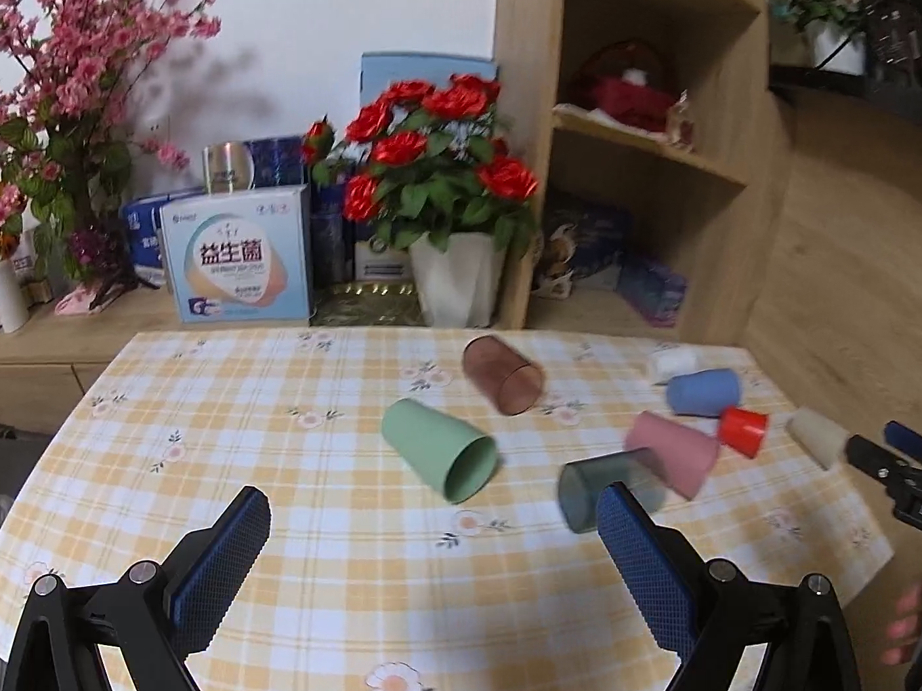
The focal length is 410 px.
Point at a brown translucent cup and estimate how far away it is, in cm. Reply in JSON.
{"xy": [502, 375], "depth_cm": 45.1}
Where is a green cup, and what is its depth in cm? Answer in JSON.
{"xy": [440, 450], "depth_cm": 34.4}
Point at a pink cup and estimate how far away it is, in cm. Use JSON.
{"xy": [673, 450], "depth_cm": 36.6}
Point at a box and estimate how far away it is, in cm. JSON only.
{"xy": [237, 257], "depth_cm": 63.1}
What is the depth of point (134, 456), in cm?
36.8
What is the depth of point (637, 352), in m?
0.637
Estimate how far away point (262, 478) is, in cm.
37.4
